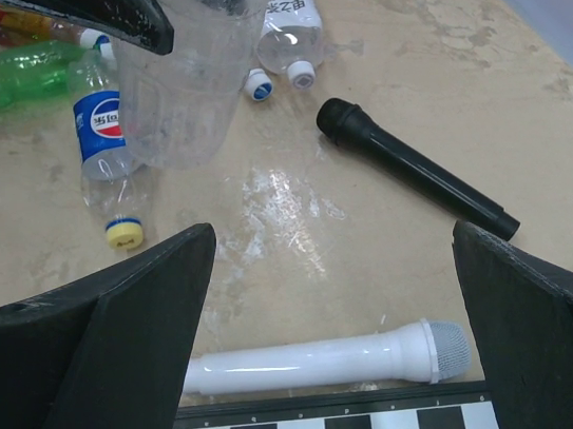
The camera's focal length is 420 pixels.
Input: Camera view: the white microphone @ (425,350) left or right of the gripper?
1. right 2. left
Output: 1.
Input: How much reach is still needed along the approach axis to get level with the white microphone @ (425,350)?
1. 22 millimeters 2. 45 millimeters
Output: 1.
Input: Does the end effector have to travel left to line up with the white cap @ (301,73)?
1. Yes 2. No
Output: 1.
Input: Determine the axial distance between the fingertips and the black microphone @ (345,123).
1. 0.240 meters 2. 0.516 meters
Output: 1.
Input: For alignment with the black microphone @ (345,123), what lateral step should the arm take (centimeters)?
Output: Right 1.0 centimeters.
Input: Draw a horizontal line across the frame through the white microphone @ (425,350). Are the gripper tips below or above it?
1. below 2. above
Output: 2.
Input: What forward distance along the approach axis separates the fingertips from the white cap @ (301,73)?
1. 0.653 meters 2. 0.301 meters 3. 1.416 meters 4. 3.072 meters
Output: 2.
